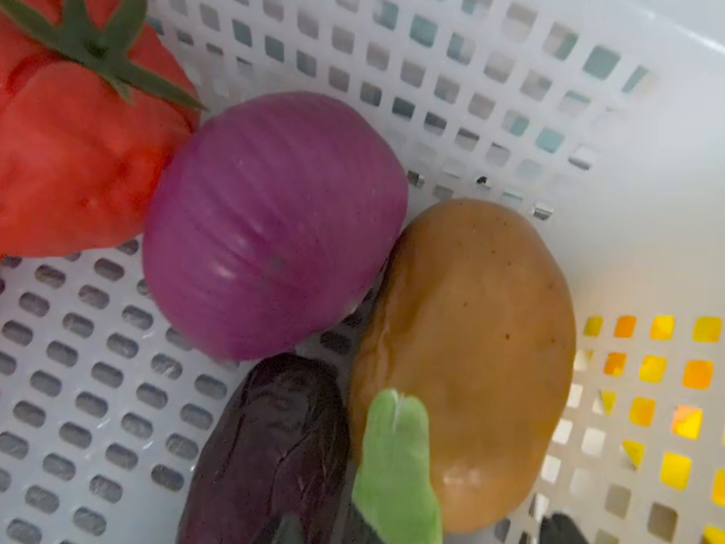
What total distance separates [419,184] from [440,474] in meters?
0.085

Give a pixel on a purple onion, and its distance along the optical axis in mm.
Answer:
(273, 225), 123 mm

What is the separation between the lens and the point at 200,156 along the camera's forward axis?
0.125 metres

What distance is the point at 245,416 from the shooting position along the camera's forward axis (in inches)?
5.67

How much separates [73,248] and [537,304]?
0.124 meters

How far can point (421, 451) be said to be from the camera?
0.118 m

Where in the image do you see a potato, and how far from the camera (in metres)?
[469, 356], 0.130 metres

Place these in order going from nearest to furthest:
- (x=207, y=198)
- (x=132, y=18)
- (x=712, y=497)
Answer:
(x=712, y=497) < (x=207, y=198) < (x=132, y=18)

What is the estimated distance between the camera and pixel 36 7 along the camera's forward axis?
5.06 inches

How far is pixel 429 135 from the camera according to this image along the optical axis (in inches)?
6.16

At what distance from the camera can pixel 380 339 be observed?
0.455ft

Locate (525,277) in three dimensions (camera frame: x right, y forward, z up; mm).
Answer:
(44, 136, -1)

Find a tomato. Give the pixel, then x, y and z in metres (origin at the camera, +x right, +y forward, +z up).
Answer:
(14, 103), at (-0.074, 0.120, 0.034)

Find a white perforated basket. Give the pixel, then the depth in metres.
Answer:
(712,137), 0.112 metres

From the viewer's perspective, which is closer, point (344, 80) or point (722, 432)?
point (722, 432)

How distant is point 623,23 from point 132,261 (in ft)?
0.533

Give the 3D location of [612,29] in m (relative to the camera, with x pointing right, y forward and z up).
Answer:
(0.056, 0.109, 0.050)

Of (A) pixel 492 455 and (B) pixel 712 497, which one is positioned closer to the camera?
(B) pixel 712 497

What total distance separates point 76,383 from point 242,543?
8.3cm

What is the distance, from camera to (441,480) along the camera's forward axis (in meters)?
0.130

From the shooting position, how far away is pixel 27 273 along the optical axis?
7.30 inches
